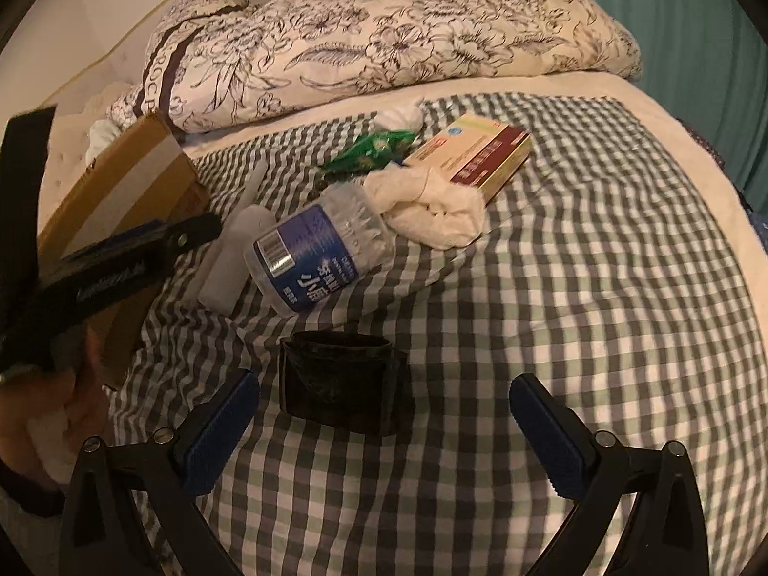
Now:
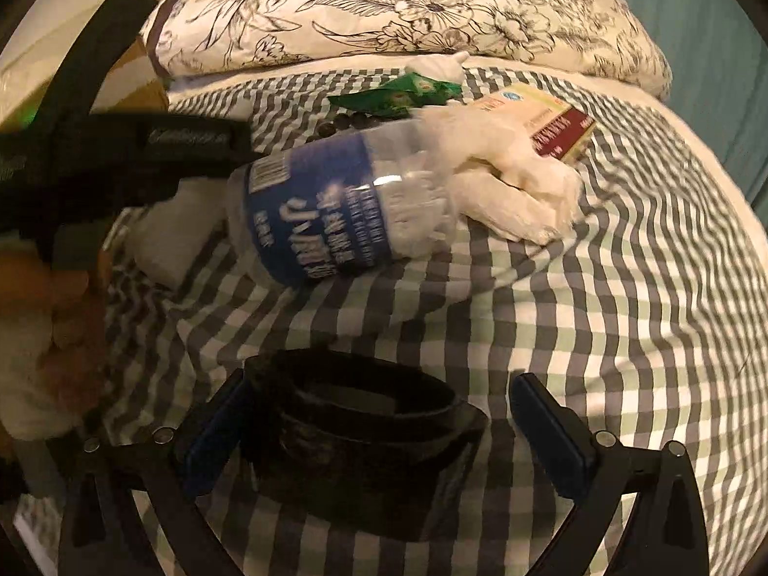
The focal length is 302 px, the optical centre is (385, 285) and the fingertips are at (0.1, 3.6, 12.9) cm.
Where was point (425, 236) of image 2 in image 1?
[376, 258]
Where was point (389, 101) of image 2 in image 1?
[358, 162]
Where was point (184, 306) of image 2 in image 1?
[238, 321]
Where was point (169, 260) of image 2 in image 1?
[222, 296]
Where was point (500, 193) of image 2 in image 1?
[427, 220]
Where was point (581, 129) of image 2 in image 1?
[512, 146]
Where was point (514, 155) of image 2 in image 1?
[430, 192]
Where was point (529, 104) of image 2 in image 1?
[468, 136]
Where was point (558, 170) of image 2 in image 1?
[465, 194]
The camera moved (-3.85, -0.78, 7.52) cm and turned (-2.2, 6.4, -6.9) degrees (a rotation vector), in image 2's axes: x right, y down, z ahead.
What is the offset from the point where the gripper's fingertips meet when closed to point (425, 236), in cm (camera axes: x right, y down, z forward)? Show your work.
In image 1: (376, 258)
Lens distortion: small
Without the rotation = (376, 258) rotated by (2.2, -6.4, 6.9) degrees = (346, 243)
Shift in x = 346 - 425 = -79 px
Pixels from centre = 346 - 385 = -39 px
Depth = (focal length * move right - pixels from centre * move ahead) / shift = (302 * (-3.85) - (-39) * 7.52) / (-79) = (-1162.7 - (-293.28)) / (-79) = -869.42 / (-79) = 11.0 cm
Right of the camera = (x - centre x) * depth / focal length = (425 - 385) * 11.0 / 302 = 1.5 cm
Down from the camera = (y - centre y) * depth / focal length = (236 - 285) * 11.0 / 302 = -1.8 cm
Offset = (right, down, depth) - fingertips = (1.5, -1.8, 11.0) - (0.1, 3.6, 12.9) = (1.4, -5.4, -1.9) cm
Would closing now pinch that exact spot? no
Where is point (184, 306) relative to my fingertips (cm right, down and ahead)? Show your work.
In image 1: (238, 321)
Lens distortion: too large to triangulate
Estimated depth ≈ 12.7 cm
Right of the camera ≈ -10.1 cm
Down from the camera ≈ 1.0 cm
Offset = (right, down, depth) - fingertips = (-10.1, 1.0, 12.7) - (0.1, 3.6, 12.9) = (-10.2, -2.6, -0.2) cm
Would closing now pinch that exact spot? no
